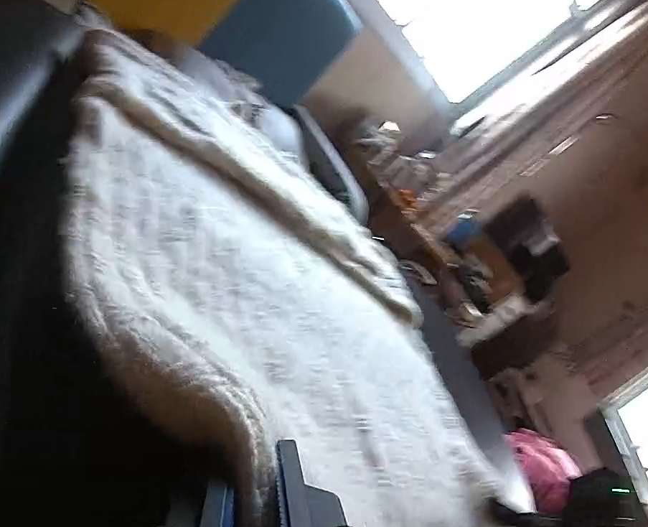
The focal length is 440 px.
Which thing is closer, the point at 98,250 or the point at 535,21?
the point at 98,250

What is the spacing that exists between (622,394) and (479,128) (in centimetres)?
211.1

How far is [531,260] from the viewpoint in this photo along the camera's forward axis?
2797 mm

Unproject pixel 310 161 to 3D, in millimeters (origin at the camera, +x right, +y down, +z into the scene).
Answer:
(-32, -285, 1205)

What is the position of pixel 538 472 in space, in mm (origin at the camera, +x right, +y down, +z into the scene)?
(602, 527, 992)

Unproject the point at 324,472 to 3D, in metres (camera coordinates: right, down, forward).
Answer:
(0.002, 0.099, 0.193)

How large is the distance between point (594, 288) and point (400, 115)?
6.898 ft

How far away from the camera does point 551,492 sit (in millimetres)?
940

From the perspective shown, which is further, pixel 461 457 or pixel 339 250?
pixel 339 250

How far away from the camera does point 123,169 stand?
0.224 m

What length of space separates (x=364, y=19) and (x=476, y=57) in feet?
2.186

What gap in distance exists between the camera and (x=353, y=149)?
1687 millimetres

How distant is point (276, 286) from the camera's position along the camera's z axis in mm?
296

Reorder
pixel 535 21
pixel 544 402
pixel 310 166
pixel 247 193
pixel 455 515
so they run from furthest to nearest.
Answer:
pixel 544 402 → pixel 535 21 → pixel 310 166 → pixel 247 193 → pixel 455 515

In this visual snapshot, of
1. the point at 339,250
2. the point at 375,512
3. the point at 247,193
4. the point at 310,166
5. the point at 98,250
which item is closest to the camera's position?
the point at 98,250

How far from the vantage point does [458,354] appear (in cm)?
78.1

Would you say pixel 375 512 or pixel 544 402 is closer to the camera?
pixel 375 512

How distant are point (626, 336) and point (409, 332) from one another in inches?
119.00

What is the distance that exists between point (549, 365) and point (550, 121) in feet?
5.642

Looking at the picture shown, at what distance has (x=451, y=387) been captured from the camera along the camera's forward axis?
59.2 centimetres

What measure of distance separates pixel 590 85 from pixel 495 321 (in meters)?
1.462

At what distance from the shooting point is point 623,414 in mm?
2522

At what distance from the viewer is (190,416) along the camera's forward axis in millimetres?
108
